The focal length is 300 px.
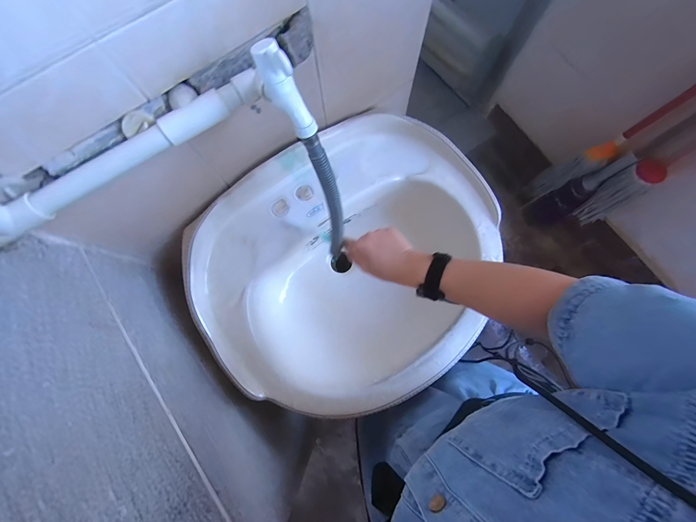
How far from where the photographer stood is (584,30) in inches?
32.90

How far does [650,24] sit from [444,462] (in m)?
1.057

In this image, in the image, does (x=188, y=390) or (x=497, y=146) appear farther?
(x=497, y=146)

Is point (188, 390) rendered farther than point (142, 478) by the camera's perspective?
Yes

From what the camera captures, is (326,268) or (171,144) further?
(326,268)

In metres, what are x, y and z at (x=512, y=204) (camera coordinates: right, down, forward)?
(0.706, -0.241, 1.306)

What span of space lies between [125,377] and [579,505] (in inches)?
16.95

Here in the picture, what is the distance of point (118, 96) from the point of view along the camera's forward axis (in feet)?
0.995

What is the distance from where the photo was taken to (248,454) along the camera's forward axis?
468 millimetres

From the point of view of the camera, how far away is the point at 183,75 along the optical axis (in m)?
0.322

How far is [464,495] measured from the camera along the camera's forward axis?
0.226m

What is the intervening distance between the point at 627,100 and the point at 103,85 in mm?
1213

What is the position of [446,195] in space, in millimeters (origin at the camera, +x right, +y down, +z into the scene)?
(177, -119, 548)

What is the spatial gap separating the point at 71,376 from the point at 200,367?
8.55 inches

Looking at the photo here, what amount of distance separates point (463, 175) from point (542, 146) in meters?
0.952

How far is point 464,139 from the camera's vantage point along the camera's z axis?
5.044 feet

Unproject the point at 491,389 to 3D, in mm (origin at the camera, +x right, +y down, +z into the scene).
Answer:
(212, 190, 449)

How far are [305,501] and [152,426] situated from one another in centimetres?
109.4

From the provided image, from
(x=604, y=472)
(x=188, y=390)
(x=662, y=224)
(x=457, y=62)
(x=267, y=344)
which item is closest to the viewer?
(x=604, y=472)

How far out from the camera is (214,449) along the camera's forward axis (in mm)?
405

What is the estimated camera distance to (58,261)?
37.5 centimetres

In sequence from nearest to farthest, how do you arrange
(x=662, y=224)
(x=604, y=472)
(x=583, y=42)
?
(x=604, y=472) < (x=583, y=42) < (x=662, y=224)

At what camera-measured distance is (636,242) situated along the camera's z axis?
1.087m
